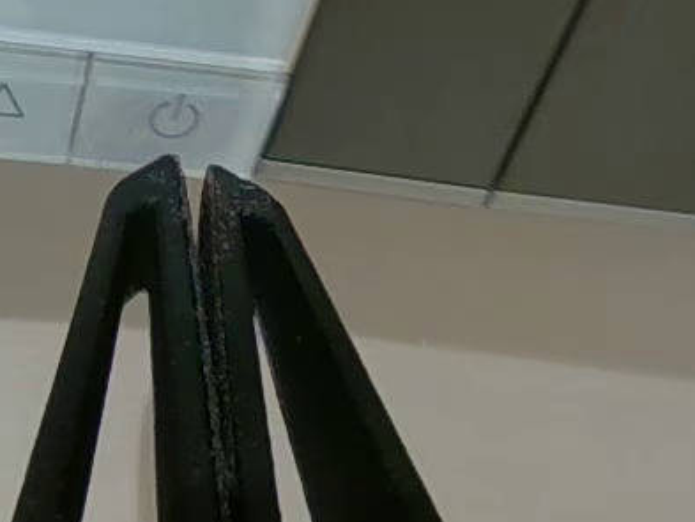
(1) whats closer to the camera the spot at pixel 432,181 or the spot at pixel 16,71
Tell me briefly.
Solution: Looks like the spot at pixel 16,71.
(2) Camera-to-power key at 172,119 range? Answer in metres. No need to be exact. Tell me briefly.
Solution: Depth: 0.12 m.
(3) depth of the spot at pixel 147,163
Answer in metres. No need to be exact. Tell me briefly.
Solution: Somewhere near 0.12 m.
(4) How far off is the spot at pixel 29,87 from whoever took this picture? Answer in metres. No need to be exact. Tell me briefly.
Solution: Roughly 0.11 m.
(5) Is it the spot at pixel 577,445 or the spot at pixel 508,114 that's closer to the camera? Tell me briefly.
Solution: The spot at pixel 508,114 is the nearer one.
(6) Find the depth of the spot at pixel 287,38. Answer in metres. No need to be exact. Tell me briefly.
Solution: Close to 0.12 m.
